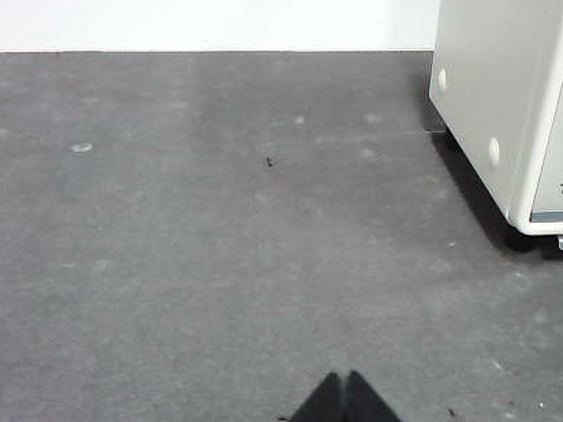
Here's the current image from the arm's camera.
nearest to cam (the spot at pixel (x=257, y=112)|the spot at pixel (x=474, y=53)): spot at pixel (x=474, y=53)
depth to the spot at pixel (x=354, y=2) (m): 0.681
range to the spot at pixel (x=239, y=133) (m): 0.523
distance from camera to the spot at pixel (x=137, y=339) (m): 0.311
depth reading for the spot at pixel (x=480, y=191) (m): 0.432
